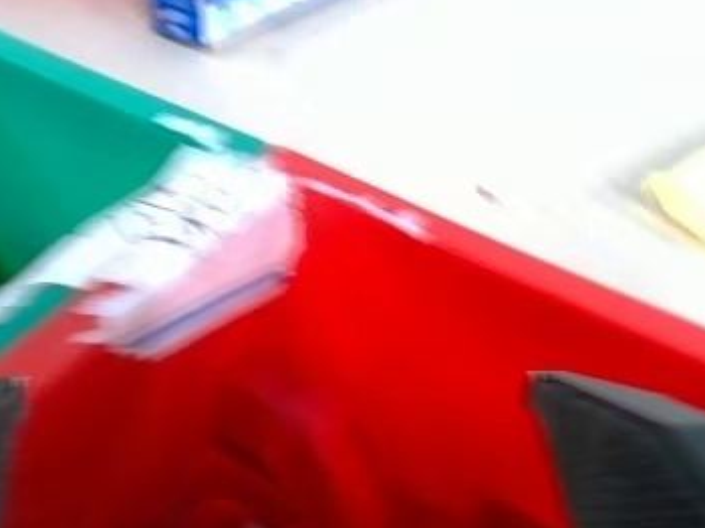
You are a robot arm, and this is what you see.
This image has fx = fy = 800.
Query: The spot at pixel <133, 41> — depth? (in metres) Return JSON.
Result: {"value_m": 0.407}
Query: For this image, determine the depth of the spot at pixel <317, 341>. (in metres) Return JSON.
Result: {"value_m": 0.194}
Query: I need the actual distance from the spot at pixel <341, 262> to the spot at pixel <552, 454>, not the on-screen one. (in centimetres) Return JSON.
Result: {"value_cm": 9.1}
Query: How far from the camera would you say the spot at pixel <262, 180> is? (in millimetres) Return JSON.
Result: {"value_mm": 181}
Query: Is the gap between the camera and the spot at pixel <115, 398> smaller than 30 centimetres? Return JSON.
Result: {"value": true}
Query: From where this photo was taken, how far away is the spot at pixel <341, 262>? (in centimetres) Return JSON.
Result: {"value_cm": 18.4}
